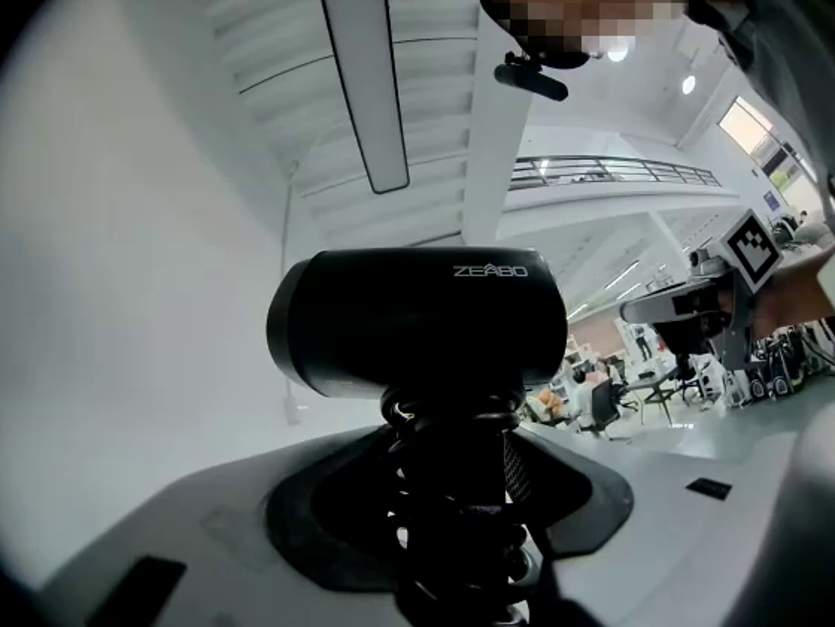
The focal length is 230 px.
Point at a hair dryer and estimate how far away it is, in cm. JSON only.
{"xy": [419, 326], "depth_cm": 9.6}
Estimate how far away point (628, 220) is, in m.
2.01
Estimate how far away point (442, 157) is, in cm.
116.3
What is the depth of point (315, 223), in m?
1.24
